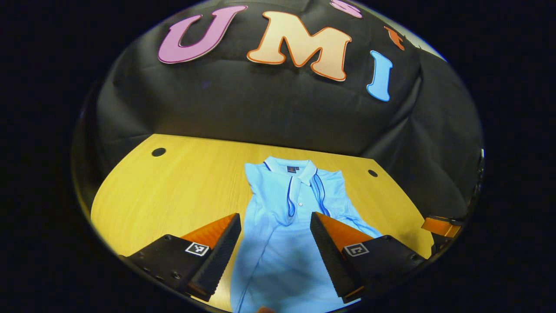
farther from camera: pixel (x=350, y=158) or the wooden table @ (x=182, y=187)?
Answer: pixel (x=350, y=158)
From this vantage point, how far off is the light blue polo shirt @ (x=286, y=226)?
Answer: approx. 24.4 cm
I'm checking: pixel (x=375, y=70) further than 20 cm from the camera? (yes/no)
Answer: yes
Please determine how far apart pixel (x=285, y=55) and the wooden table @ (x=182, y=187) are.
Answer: approx. 49.5 cm
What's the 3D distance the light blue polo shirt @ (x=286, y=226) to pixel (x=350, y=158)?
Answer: approx. 46.3 cm
